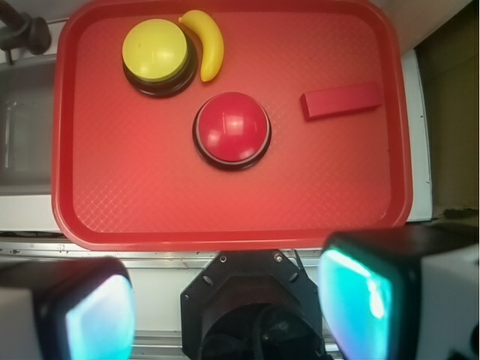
> Would the test x > width / 2 evaluate to true for the small red rectangular block at (342, 100)?
yes
> In image pixel coordinates, with x growing rightward, does the small red rectangular block at (342, 100) have a smaller x value than the yellow-domed button at (157, 55)?
no
> If rows were numbered upward starting from the bottom edge, which of the yellow banana at (208, 41) or the small red rectangular block at (342, 100) would be in a higher-numbered row?
the yellow banana
> If you scatter-plot the objects' pixel coordinates on matplotlib's default y-up axes without inverting them, which of the red button at (232, 130) or the yellow banana at (208, 41) is plotted higher?
the red button
> Which half of the picture (right or left) would you mask so that the part of the red tray at (150, 180) stays visible?
right
